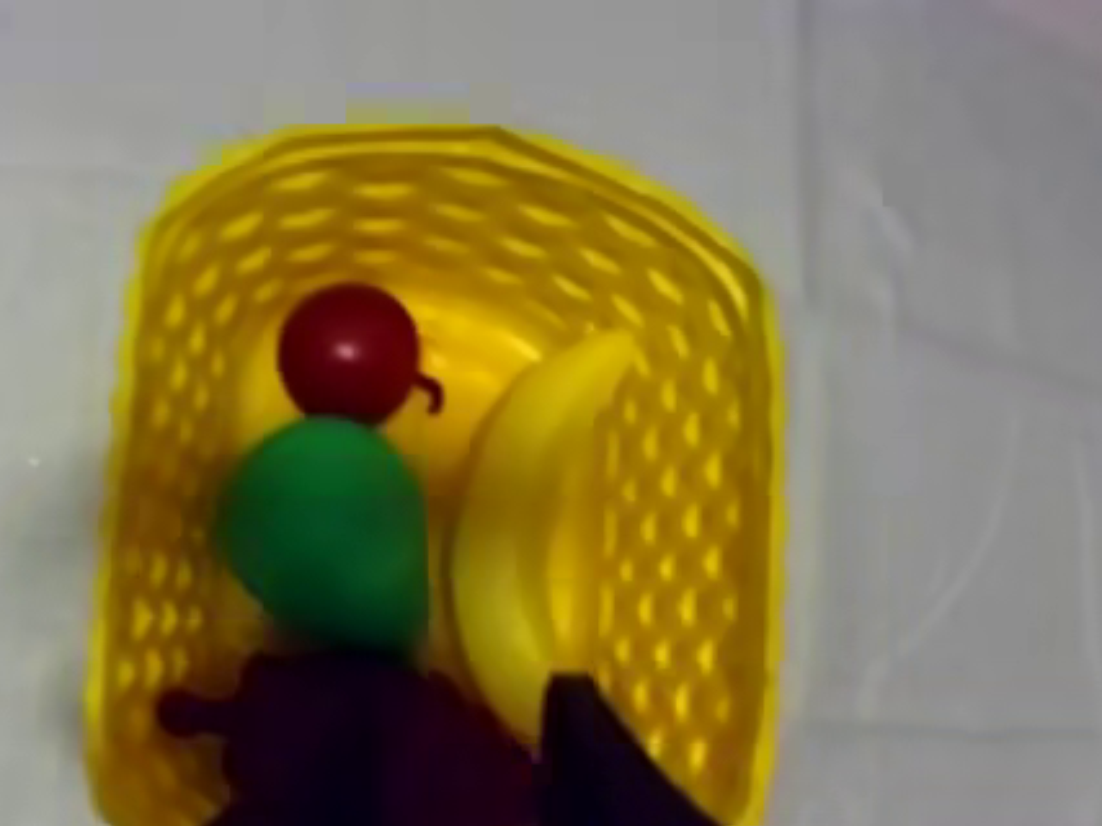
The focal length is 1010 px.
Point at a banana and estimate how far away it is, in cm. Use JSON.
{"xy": [532, 445], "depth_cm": 35.1}
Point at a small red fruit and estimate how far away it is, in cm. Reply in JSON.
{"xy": [352, 342], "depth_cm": 31.1}
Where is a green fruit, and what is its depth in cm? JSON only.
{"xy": [321, 514], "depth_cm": 28.5}
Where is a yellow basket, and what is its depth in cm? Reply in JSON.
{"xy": [532, 246], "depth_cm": 31.6}
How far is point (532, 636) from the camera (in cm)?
33.5
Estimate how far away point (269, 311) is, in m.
0.322
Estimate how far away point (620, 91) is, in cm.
39.1
